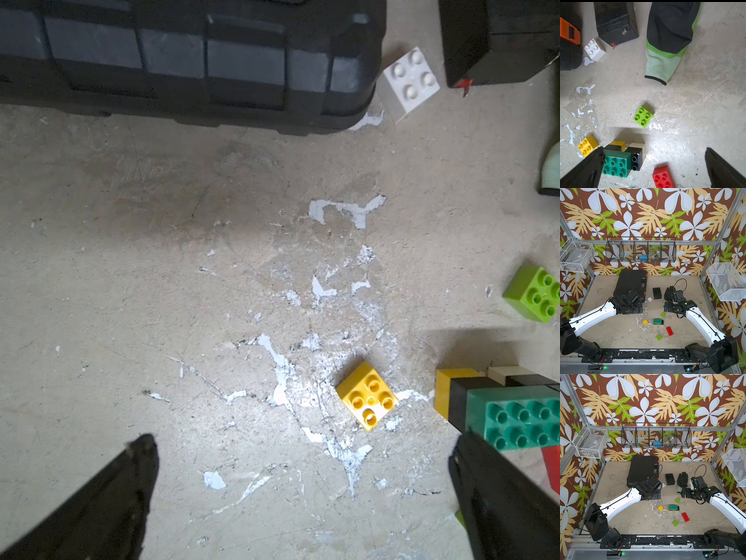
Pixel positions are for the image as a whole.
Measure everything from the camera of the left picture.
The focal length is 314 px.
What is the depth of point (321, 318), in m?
0.238
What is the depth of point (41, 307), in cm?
20.4
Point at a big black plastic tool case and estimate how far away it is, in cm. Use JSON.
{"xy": [120, 63], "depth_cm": 14.2}
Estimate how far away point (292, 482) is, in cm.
24.1
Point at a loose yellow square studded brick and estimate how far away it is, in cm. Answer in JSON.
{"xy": [367, 396], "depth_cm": 22.7}
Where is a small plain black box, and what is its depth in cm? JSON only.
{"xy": [488, 44], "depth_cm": 20.1}
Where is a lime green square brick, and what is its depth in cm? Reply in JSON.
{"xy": [534, 293], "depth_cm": 24.4}
